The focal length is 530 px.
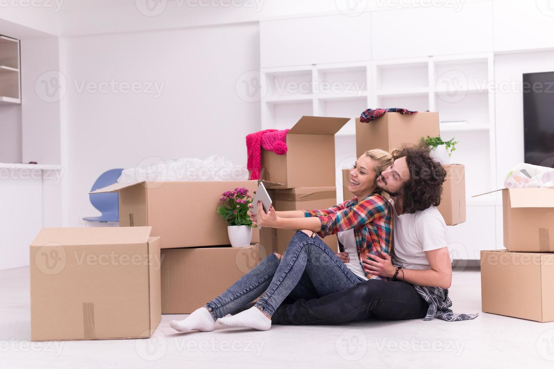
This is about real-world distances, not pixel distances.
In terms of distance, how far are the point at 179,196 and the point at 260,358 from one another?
3.02 ft

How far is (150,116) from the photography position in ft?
15.6

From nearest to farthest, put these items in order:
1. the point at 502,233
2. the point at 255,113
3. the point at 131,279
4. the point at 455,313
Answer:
the point at 131,279 < the point at 455,313 < the point at 502,233 < the point at 255,113

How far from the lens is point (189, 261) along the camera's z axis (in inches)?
94.7

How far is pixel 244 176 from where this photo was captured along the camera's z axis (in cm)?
266

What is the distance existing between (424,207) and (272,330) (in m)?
0.74

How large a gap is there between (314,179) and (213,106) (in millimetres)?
2032

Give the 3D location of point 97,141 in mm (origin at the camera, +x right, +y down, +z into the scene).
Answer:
(-1640, -398, 4887)

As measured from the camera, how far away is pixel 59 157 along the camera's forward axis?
16.0ft

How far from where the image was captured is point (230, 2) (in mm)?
4523

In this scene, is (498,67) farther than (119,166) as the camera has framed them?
No

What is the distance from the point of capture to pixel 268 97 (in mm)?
4293

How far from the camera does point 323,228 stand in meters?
2.04

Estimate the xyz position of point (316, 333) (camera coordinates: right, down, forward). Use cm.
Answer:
(15, 56, 200)

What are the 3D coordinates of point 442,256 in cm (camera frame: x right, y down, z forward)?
(61, 27, 196)

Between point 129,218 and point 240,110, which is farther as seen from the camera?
point 240,110

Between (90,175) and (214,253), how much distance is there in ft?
9.53

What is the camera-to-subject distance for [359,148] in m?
2.98

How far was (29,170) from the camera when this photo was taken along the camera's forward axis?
4488mm

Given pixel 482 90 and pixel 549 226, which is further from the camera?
pixel 482 90

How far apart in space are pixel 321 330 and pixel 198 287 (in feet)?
2.10

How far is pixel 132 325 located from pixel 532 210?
1.65 meters

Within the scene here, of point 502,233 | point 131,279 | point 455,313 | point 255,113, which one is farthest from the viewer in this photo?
point 255,113
